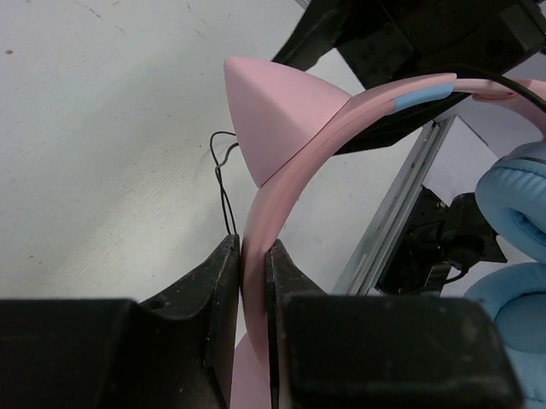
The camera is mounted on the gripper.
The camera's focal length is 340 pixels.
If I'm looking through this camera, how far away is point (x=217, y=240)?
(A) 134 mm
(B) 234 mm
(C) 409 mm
(C)
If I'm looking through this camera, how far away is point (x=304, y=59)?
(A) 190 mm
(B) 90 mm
(A)
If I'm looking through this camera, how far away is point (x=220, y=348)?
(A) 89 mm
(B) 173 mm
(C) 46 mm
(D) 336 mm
(A)
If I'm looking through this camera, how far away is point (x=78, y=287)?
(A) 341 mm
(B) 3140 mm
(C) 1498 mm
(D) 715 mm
(A)
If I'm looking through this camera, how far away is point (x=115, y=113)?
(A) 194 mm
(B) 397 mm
(B)
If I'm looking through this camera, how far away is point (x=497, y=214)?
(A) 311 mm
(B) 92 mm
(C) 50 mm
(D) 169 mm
(D)
